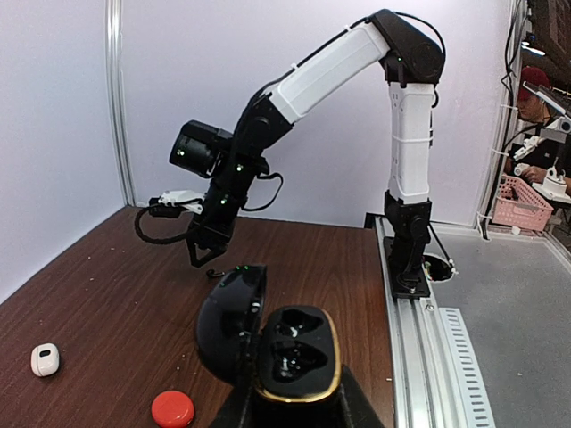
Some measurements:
distance from the surface at x=101, y=245 to the surface at x=437, y=189 (inches): 32.3
less depth (the surface at x=457, y=184 vs the surface at x=162, y=161): surface at x=457, y=184
closest to lens, the surface at x=101, y=245 or the surface at x=437, y=189: surface at x=101, y=245
